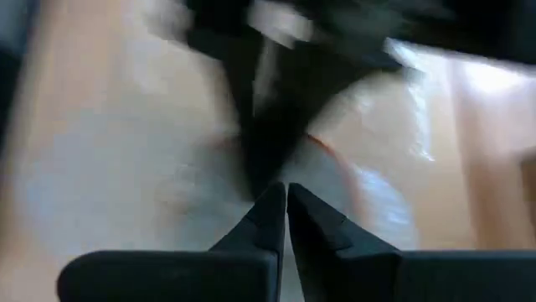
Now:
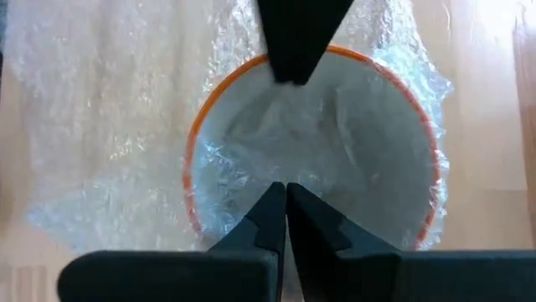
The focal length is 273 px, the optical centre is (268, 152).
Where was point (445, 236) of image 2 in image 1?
hidden
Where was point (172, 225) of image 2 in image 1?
hidden
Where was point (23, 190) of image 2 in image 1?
[17, 224]
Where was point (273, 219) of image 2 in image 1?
on the gripper
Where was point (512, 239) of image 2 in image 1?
hidden
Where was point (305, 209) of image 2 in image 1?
on the gripper
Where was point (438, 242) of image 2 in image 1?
hidden
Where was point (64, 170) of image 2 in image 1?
[60, 205]
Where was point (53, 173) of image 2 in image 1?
[49, 208]
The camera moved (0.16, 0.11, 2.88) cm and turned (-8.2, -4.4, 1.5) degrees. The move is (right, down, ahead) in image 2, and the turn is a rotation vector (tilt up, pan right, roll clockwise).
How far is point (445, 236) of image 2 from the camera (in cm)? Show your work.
In image 1: hidden, so can't triangulate
Estimated depth ≈ 17.6 cm
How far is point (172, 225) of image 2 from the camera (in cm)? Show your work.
In image 1: hidden, so can't triangulate
Estimated depth ≈ 17.0 cm
